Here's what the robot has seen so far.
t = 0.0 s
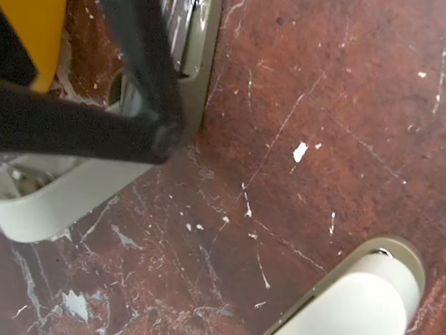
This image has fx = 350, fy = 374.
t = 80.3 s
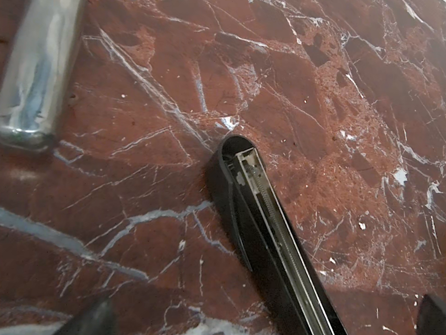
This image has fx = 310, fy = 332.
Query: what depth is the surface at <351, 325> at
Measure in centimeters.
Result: 19.6 cm
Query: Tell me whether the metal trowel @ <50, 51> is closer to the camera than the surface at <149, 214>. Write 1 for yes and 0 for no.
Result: 1
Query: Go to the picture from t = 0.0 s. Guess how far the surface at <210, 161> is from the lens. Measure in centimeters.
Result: 16.1 cm
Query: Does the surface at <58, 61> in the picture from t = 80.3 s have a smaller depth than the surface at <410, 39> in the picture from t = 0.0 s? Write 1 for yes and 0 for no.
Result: 0
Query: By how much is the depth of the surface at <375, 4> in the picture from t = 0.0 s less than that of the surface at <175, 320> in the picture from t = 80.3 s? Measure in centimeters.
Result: 3.7 cm
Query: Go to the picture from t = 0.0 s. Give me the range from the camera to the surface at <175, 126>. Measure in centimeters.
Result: 10.9 cm
